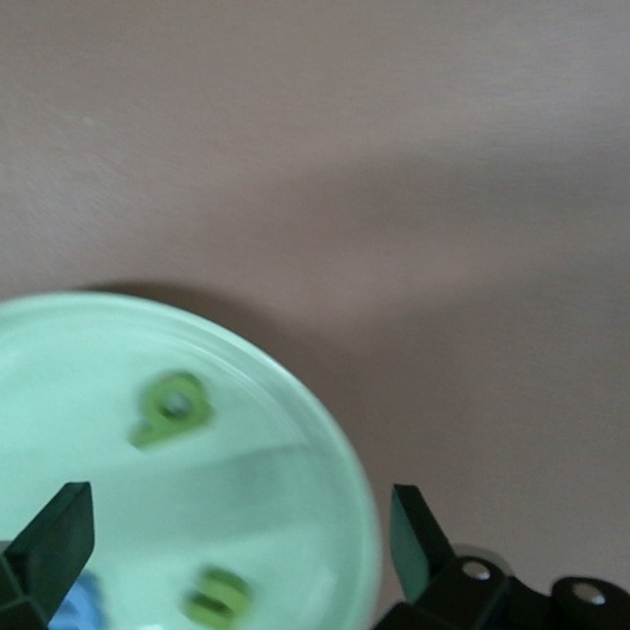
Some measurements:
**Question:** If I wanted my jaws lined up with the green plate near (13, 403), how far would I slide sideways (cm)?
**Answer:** Approximately 9.3 centimetres to the left.

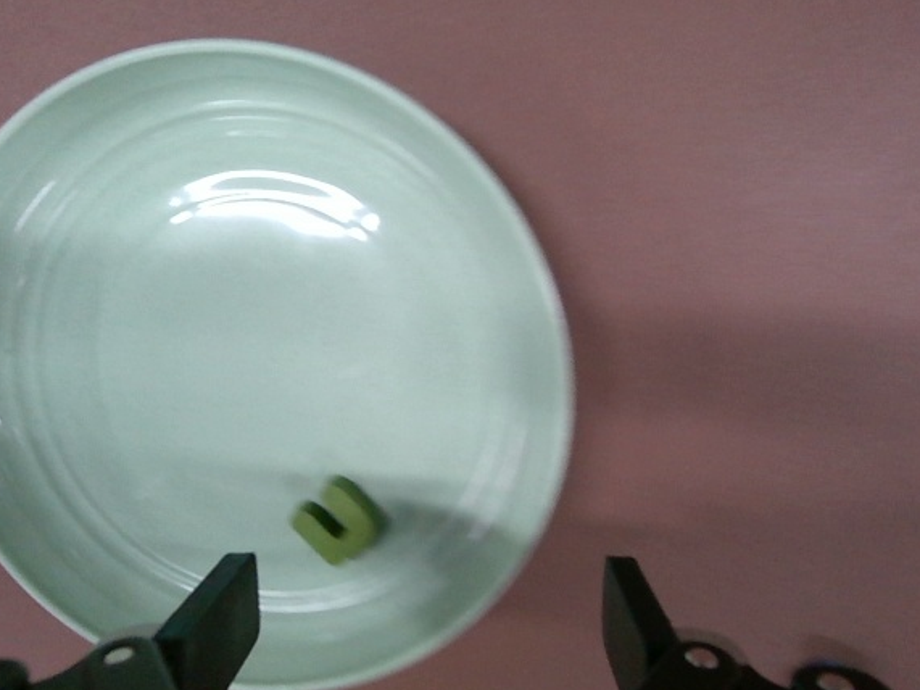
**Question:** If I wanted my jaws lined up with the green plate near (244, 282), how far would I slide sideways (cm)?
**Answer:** Approximately 6.2 centimetres to the left.

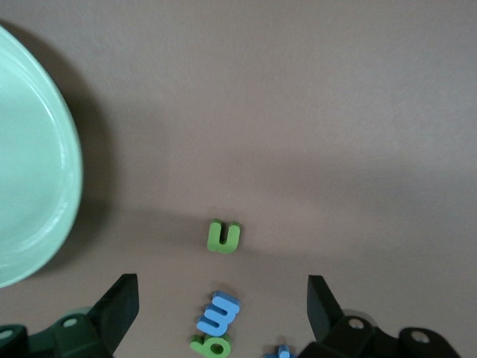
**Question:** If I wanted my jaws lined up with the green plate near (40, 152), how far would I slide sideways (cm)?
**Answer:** Approximately 13.3 centimetres to the left.

